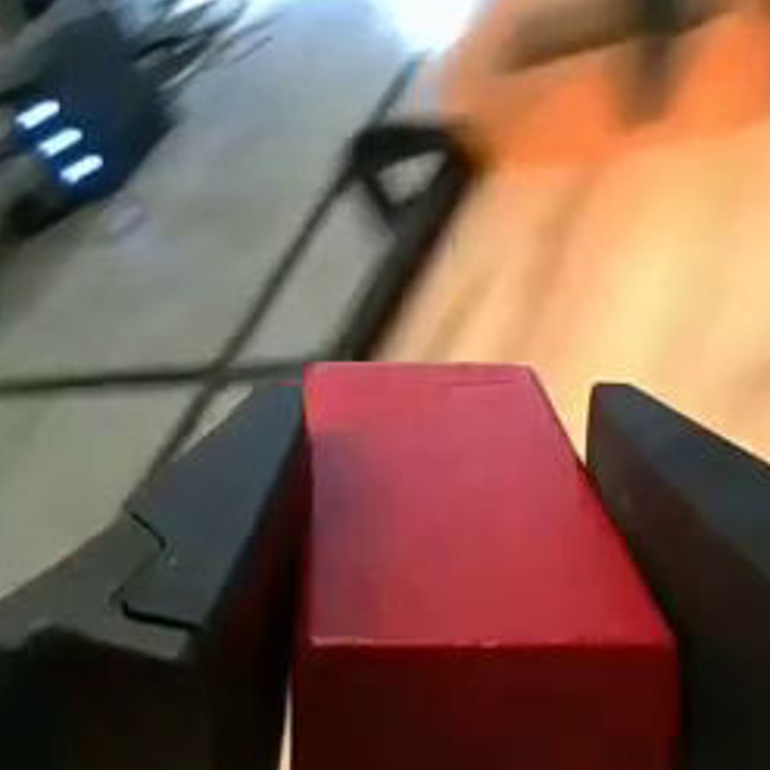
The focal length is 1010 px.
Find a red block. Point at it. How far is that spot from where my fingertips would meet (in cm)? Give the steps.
Where the fingertips would meet: at (454, 437), depth ≈ 11.0 cm
Red block: at (487, 656), depth ≈ 7.3 cm
Ahead = object depth − fingertip depth = 7.3 − 11.0 = -3.7 cm
Right of the fingertips ≈ -0.1 cm
Down from the fingertips ≈ 0.9 cm
Distance = √(ahead² + right² + down²) = √((-3.7)² + (-0.1)² + 0.9²) = 3.8 cm
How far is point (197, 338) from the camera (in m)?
2.54
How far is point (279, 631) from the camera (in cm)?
8.1
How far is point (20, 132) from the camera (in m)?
3.69
